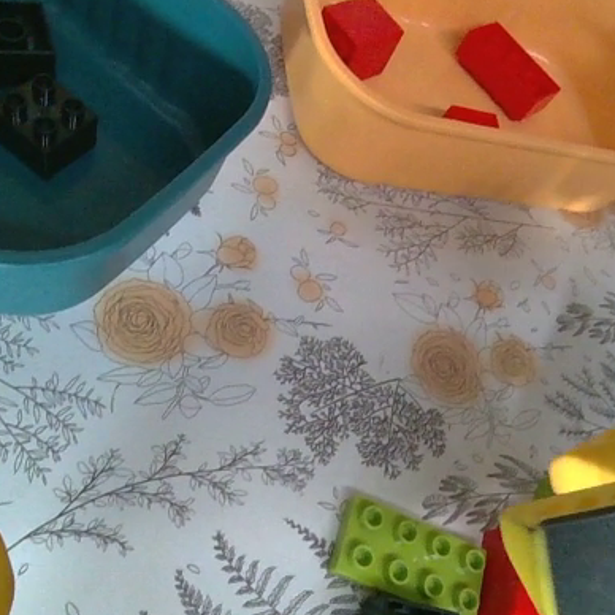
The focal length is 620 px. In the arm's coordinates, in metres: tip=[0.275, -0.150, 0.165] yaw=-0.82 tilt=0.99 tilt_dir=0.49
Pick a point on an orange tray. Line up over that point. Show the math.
Orange tray: pixel (427, 146)
Where the gripper would land: (160, 613)
Offset right in the picture ≈ 0.098 m
Offset up in the picture ≈ 0.203 m
Picture right, in the arm's axes = (cos(yaw), sin(yaw)) = (cos(-0.82), sin(-0.82)) = (0.682, -0.731)
Picture up, in the arm's axes = (-sin(yaw), cos(yaw)) = (0.731, 0.682)
Move = offset right × picture right + offset up × picture up = 0.098 × (0.682, -0.731) + 0.203 × (0.731, 0.682) = (0.215, 0.067) m
Goal = tip + move = (0.275, -0.150) + (0.215, 0.067) = (0.490, -0.083) m
Distance to move = √(0.215² + 0.067²) = 0.225 m
Lined up before the move (within 0.02 m)? 0.225 ≥ 0.02, so no
